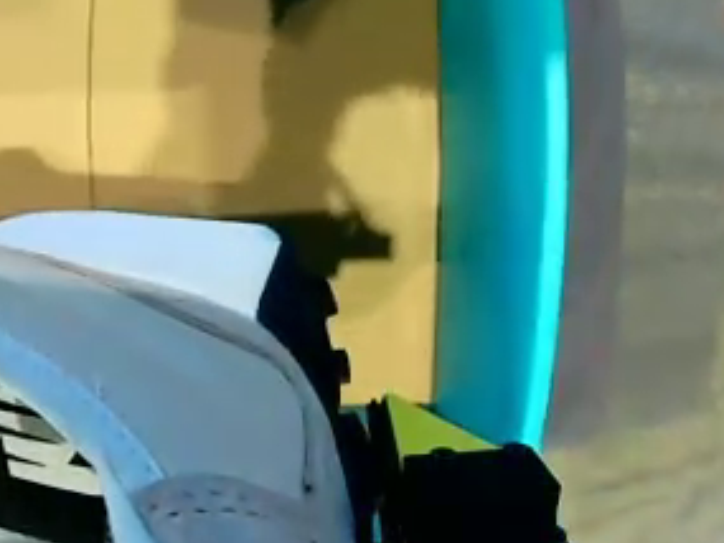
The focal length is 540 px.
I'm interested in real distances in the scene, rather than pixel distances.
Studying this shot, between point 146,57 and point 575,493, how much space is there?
5.144ft

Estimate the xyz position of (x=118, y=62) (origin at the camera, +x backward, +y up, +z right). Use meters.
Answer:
(-0.270, 0.118, -0.141)

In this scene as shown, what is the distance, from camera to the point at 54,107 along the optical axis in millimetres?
271

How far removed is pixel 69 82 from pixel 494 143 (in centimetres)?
24.1

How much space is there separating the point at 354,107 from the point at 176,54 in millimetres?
107

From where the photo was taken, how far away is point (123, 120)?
27.8 cm

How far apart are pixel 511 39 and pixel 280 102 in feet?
0.466

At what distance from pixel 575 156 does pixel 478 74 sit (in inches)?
4.82

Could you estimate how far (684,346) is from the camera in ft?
1.227

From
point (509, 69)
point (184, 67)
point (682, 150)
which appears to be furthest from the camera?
point (682, 150)

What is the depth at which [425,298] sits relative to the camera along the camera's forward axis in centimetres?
32.5

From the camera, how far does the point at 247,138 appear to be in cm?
29.0

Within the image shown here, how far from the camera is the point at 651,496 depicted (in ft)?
4.791

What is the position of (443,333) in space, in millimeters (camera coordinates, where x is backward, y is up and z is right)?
(-318, -38, 48)

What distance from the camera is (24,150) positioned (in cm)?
27.6

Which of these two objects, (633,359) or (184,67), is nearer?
(184,67)

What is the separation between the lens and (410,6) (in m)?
0.283

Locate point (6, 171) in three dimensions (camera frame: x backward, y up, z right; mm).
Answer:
(-277, 55, -221)

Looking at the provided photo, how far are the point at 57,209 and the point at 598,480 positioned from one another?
5.151 ft

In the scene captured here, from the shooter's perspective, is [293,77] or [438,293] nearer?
[293,77]

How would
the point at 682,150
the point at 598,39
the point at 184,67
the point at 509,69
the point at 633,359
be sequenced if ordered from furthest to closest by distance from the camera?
the point at 633,359
the point at 682,150
the point at 598,39
the point at 184,67
the point at 509,69

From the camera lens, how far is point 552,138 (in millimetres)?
177

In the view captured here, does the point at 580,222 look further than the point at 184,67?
Yes
